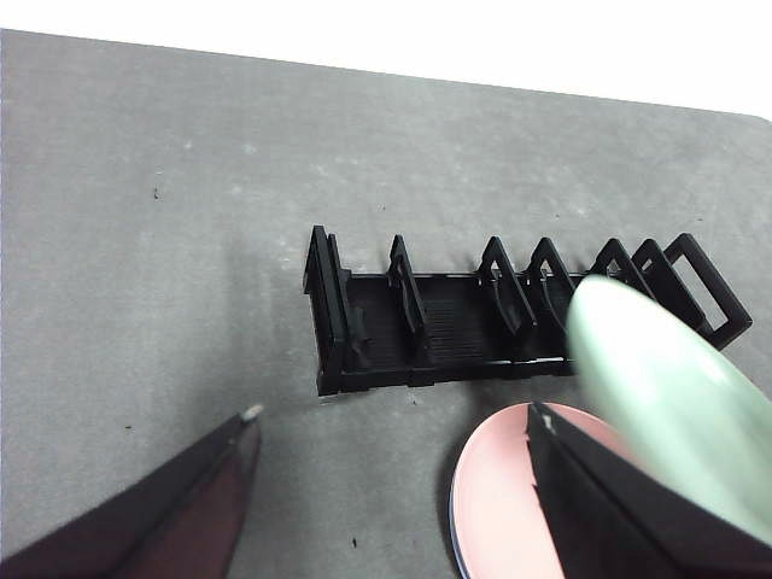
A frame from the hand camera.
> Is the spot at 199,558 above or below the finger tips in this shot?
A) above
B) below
B)
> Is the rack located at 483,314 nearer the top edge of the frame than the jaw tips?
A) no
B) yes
B)
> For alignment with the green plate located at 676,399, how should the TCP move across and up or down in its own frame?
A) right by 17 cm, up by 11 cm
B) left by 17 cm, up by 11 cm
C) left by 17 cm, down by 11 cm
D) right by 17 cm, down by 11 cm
D)
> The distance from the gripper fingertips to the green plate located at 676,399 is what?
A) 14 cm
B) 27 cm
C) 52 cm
B)
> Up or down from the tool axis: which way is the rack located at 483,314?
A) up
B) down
B)
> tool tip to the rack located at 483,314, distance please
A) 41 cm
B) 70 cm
A)
